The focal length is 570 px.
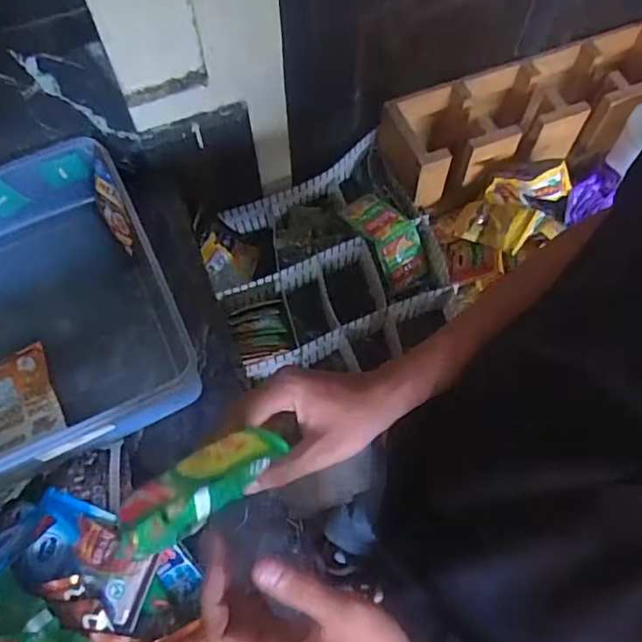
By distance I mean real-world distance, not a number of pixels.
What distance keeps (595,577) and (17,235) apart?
70.4 cm

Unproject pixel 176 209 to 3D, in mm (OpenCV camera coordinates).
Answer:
(-177, -137, 705)

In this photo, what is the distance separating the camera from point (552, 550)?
303mm

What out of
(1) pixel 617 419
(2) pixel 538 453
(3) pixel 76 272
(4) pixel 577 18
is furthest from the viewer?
(4) pixel 577 18

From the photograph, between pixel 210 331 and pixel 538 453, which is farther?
pixel 210 331

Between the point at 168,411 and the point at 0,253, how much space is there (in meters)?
0.32

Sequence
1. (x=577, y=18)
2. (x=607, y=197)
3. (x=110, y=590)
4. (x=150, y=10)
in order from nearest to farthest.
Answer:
1. (x=110, y=590)
2. (x=150, y=10)
3. (x=607, y=197)
4. (x=577, y=18)

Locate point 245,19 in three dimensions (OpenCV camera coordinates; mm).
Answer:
(-85, -338, 643)

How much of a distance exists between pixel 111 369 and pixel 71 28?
34.9cm

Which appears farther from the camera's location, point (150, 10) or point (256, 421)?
point (150, 10)

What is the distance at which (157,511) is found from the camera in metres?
0.34

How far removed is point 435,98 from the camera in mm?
849

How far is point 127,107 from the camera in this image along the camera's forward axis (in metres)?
0.67

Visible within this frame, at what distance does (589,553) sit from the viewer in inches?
10.96

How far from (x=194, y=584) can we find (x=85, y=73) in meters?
0.53

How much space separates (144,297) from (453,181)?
478 mm

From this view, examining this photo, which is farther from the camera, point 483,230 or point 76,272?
point 483,230

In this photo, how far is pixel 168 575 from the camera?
50.1 centimetres

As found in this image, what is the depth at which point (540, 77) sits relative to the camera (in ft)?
2.91

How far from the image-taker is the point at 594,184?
860 mm

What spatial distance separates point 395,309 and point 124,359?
366 mm

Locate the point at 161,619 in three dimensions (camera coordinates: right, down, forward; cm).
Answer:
(-13.3, 24.9, 48.0)

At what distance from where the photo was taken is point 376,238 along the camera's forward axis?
32.19 inches
